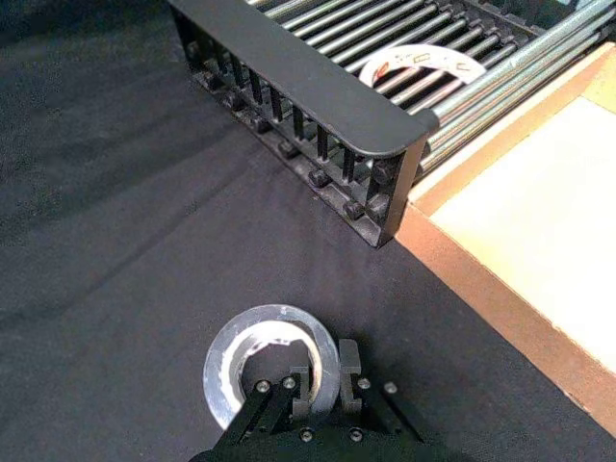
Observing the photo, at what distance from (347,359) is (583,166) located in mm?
206

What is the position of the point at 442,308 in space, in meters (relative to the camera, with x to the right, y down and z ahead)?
(0.070, 0.038, 0.201)

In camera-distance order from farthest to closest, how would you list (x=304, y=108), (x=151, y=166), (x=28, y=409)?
(x=151, y=166) → (x=28, y=409) → (x=304, y=108)

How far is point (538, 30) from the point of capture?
29.5cm

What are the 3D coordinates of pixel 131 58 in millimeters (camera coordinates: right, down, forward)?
(-158, -157, 330)

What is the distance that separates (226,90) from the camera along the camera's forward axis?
0.953 feet

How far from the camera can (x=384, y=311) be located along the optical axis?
0.20m

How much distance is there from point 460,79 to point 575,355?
20.6 centimetres

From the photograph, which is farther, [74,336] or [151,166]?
[151,166]

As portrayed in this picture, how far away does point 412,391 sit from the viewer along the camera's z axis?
181 mm

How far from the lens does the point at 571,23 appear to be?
201 mm

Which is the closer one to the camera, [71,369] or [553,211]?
[71,369]

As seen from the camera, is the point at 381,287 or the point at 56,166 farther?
the point at 56,166

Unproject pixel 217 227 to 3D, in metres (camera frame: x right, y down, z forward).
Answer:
(-0.058, -0.006, 0.234)

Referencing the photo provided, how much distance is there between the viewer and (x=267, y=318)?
184mm

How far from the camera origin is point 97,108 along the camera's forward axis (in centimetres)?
29.7

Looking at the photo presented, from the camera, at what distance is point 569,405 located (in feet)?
0.57

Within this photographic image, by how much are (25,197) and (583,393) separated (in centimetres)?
33.8

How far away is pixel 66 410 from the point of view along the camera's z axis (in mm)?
182

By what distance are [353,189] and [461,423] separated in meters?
0.13

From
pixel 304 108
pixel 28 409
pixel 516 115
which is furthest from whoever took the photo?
pixel 516 115

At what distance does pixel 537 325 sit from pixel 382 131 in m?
0.11

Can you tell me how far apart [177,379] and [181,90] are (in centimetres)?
22.5
